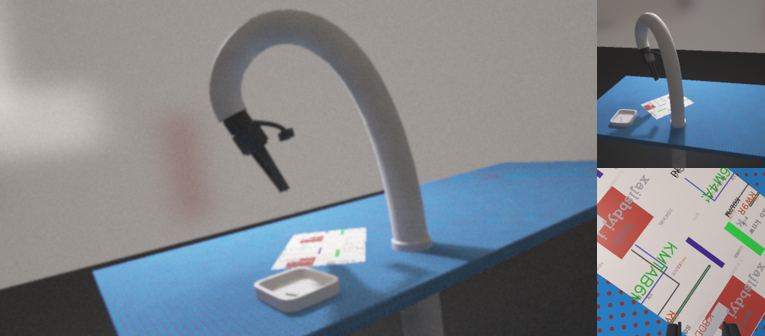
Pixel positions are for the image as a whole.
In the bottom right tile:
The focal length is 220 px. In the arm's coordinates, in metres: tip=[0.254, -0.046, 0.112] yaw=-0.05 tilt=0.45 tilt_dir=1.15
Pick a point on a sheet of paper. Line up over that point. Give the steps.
Sheet of paper: at (676, 233)
Where the gripper would land: (669, 291)
Gap right in the picture ≈ 0.010 m
Gap up in the picture ≈ 0.073 m
Picture right, in the arm's axes = (cos(yaw), sin(yaw)) = (cos(-0.05), sin(-0.05)) = (0.999, -0.050)
Picture up, in the arm's axes = (-sin(yaw), cos(yaw)) = (0.050, 0.999)
Move = gap right × picture right + gap up × picture up = 0.010 × (0.999, -0.050) + 0.073 × (0.050, 0.999) = (0.014, 0.072) m
New position = tip + move = (0.254, -0.046) + (0.014, 0.072) = (0.268, 0.026) m
Distance to move = √(0.014² + 0.072²) = 0.073 m
Already lined up (within 0.02 m)? 0.073 ≥ 0.02, so no
